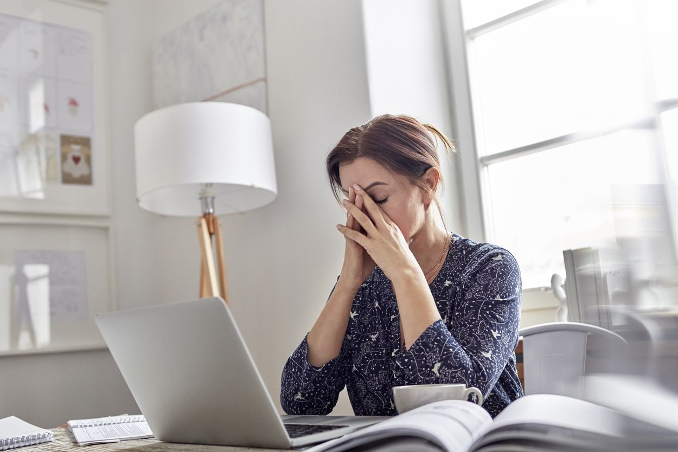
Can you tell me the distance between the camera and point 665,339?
0.22 metres

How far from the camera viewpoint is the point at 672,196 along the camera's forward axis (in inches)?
9.0

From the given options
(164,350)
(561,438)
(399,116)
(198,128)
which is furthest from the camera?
(198,128)

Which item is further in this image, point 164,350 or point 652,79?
point 164,350

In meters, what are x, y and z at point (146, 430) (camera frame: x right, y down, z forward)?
(-0.30, 0.31, 1.02)

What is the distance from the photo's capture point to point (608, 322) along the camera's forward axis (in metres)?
0.22

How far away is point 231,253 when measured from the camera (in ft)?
7.68

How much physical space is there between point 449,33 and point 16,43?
1566 mm

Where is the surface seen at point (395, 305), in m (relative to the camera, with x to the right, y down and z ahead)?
(0.11, 0.15, 1.26)

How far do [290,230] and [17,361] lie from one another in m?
1.08

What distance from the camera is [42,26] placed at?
2494 mm

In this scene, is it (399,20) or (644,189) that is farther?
(399,20)

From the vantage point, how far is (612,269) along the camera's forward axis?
8.8 inches

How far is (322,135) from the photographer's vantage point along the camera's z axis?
201 centimetres

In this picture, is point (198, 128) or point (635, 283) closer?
point (635, 283)

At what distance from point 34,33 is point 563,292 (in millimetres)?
2092

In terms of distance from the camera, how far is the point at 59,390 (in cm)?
236

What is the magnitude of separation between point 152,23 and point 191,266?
3.57 ft

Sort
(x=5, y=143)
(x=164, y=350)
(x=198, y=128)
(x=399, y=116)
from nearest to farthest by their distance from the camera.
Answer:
(x=164, y=350)
(x=399, y=116)
(x=198, y=128)
(x=5, y=143)

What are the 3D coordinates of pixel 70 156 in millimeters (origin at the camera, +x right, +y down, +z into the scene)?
(-1002, -261, 2486)

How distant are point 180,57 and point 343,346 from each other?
5.64 ft

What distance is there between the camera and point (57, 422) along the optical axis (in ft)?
7.61

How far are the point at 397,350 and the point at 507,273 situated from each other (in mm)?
251
